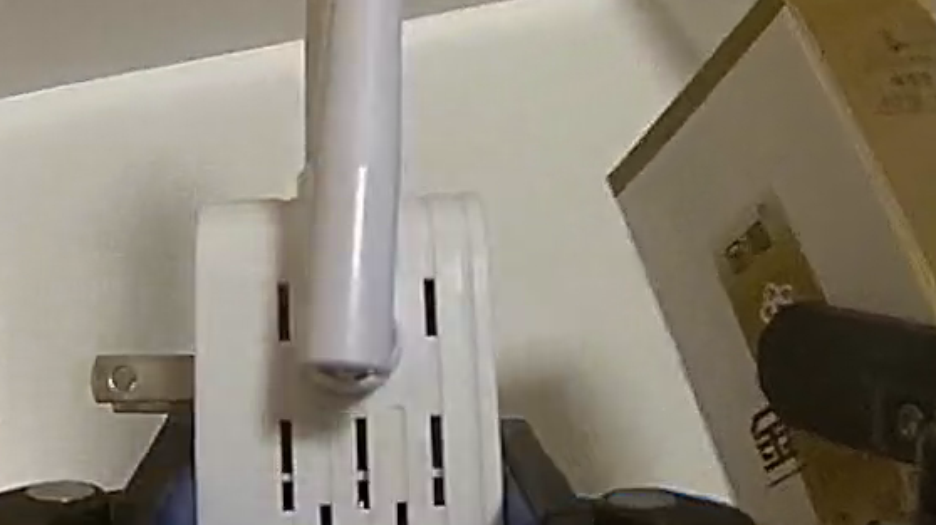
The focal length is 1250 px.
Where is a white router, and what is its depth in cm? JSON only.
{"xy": [349, 436], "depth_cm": 12.8}
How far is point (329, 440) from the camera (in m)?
0.128
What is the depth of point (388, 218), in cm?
12.3
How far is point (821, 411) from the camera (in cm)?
16.4
